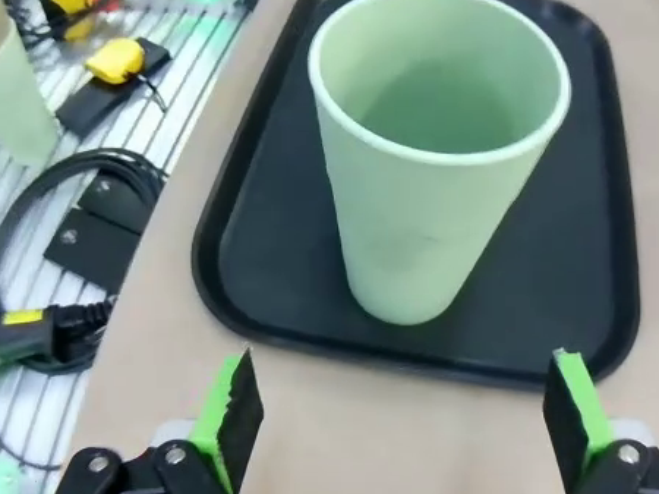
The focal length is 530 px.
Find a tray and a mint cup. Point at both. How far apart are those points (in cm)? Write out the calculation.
Tray: pixel (552, 285), depth: about 30.3 cm
Mint cup: pixel (441, 90), depth: about 22.8 cm
Gap across the image: about 12.2 cm
Depth gap = 30.3 - 22.8 = 7.5 cm
Distance = sqrt(gap across the image^2 + depth gap^2) = sqrt(12.2^2 + 7.5^2) = 14.3 cm
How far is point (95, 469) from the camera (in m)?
0.083
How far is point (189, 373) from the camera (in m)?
0.264
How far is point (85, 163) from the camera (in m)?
0.488
